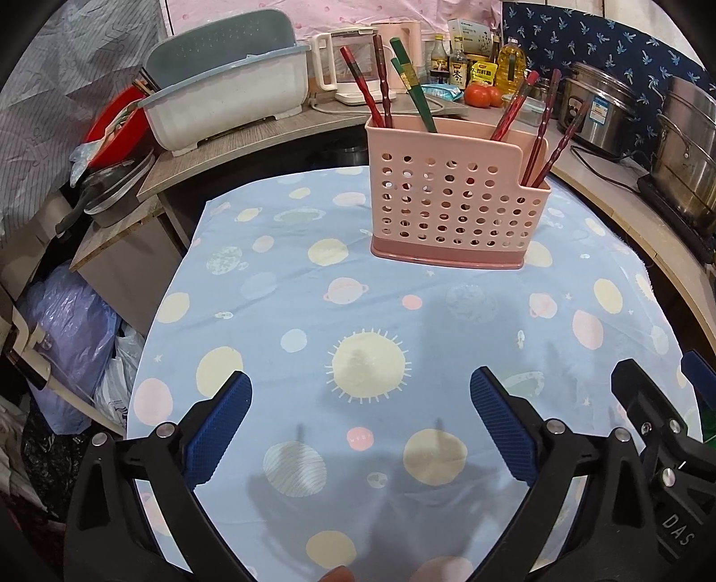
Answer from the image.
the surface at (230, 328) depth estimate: 10.1 inches.
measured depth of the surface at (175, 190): 19.3 inches.
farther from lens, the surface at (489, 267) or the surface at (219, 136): The surface at (219, 136).
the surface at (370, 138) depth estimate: 8.3 inches.
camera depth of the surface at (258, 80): 17.1 inches.
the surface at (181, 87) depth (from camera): 13.9 inches.
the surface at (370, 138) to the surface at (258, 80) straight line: 17.6 inches.
